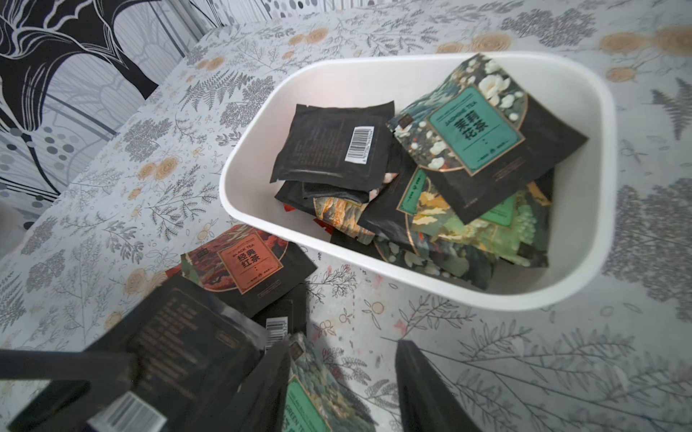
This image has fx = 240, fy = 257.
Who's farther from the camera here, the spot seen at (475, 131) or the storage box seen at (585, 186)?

It's the spot seen at (475, 131).

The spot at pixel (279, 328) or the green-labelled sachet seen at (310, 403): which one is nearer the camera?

The green-labelled sachet seen at (310, 403), by the look of it.

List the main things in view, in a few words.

white plastic tub, dark tea sachets, black gripper fingers, patterned cloth

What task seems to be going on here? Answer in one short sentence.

Sachets seem to be being moved between the table and a container.

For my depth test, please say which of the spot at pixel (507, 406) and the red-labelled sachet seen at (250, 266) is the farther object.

The red-labelled sachet seen at (250, 266), I'd say.

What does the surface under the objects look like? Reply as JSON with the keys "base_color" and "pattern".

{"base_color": "white", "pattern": "plants and flowers"}

